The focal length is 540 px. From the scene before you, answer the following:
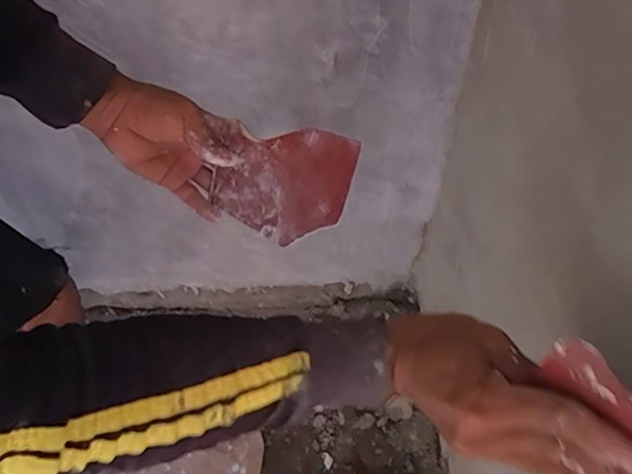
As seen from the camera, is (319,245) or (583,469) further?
(319,245)

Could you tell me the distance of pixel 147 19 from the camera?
2.058ft

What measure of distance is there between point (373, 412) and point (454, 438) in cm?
71.4

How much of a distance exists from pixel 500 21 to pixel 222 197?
32.5 cm

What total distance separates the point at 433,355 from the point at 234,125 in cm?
29.4

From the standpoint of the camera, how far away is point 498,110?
548mm

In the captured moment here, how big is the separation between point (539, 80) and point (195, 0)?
0.384 m

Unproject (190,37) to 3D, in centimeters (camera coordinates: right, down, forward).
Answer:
(-15.0, -23.9, 64.7)

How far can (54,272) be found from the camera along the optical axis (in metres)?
0.669

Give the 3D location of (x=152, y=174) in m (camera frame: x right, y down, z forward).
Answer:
(-0.158, -0.061, 0.524)

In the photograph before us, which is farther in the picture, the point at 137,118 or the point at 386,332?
the point at 137,118

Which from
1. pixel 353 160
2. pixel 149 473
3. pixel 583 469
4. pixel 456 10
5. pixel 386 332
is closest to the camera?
pixel 583 469

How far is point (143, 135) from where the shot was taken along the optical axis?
0.491m

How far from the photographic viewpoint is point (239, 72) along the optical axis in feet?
2.270

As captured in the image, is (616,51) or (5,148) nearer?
(616,51)

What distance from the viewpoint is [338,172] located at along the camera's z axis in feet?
1.562

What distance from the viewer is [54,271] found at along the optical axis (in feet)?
2.198

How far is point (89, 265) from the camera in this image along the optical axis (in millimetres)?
1014

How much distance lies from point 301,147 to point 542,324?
0.253 meters

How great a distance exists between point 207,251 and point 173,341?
25.98 inches

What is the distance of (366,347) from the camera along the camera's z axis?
363mm

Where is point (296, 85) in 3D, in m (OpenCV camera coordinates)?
(-0.026, -0.198, 0.705)

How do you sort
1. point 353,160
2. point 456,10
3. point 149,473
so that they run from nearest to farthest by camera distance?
point 353,160, point 456,10, point 149,473
